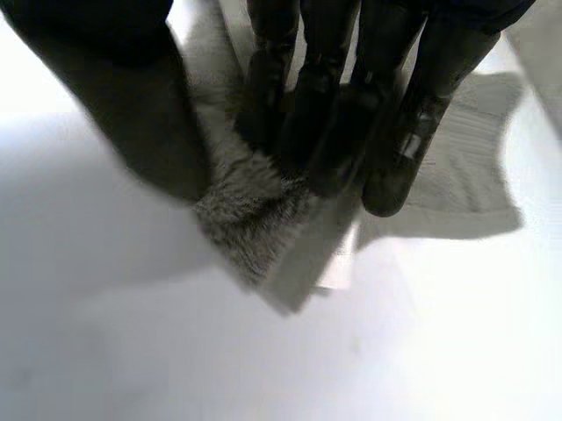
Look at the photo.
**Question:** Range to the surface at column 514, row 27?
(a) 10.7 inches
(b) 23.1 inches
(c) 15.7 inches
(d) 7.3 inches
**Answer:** b

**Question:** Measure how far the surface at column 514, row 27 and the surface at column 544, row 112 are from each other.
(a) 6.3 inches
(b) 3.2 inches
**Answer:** a

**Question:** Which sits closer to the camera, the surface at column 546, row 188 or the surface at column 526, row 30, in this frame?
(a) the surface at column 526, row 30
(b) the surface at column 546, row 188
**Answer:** b

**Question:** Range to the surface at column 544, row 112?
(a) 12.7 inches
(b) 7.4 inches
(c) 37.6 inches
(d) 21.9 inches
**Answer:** d

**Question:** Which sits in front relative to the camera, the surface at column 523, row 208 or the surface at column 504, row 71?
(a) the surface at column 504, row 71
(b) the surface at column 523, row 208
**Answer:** b

